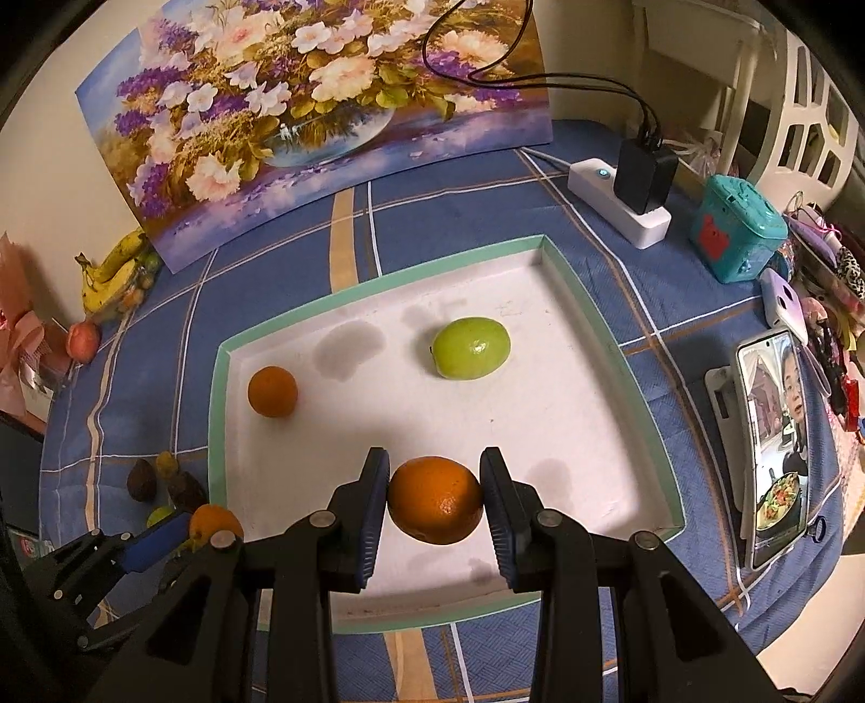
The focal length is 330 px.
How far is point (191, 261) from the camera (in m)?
0.379
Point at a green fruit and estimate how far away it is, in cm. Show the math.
Position in the image: (470, 347)
Endpoints: (434, 358), (508, 336)
Apparent size = √((508 - 434)² + (358 - 336)²) = 77 px
True size ≈ 4.8 cm
Depth = focal length · true size / apparent size = 330 · 4.8 / 77 = 20.6 cm
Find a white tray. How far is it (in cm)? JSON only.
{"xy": [566, 413], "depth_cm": 20.0}
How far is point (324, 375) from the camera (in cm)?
24.6
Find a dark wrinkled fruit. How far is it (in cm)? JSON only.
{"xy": [187, 494], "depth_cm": 19.9}
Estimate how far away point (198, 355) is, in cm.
28.8
